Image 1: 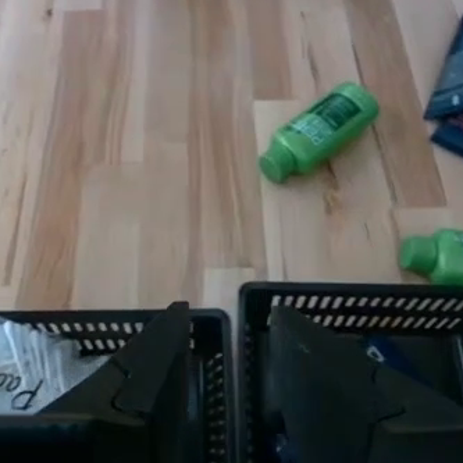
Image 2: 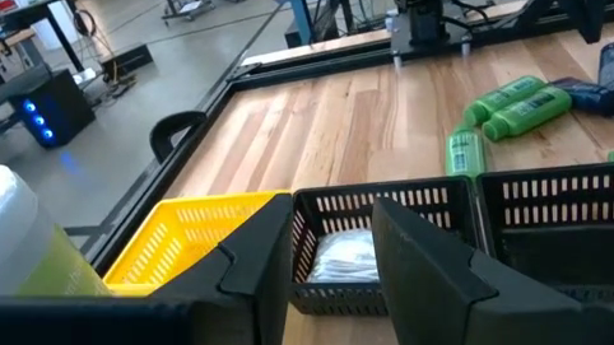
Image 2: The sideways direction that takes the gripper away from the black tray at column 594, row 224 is left.
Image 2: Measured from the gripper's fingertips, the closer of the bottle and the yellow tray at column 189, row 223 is the yellow tray.
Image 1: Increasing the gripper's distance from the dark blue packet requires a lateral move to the left.
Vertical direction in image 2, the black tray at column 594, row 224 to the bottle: up.
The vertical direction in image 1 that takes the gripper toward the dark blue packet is up.
